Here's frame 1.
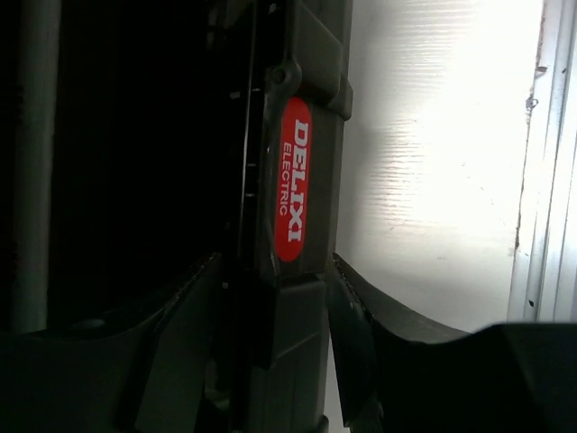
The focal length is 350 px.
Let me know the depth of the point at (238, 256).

5.9 inches.

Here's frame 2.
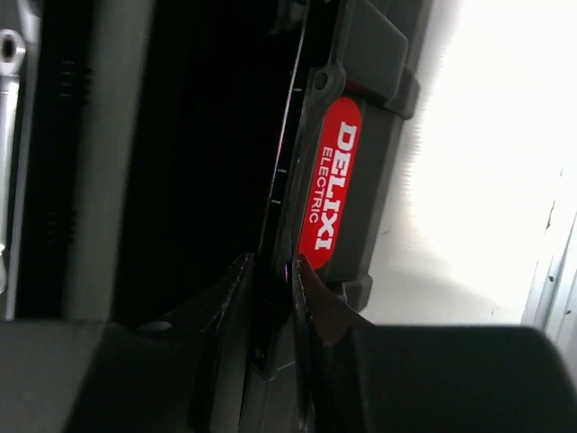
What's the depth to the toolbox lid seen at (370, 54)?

5.8 inches.

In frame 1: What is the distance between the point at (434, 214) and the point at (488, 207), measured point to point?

1.5 inches.

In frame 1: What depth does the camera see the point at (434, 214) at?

10.8 inches.

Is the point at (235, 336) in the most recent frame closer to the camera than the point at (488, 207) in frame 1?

Yes.

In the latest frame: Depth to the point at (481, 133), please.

11.4 inches.

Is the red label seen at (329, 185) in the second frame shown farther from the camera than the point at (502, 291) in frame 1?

No.

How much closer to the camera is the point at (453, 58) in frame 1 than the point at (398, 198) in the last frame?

2.0 inches.

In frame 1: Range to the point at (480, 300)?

10.4 inches.

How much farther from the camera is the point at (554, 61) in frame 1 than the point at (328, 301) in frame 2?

6.3 inches.

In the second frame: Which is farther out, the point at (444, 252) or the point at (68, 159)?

The point at (444, 252).

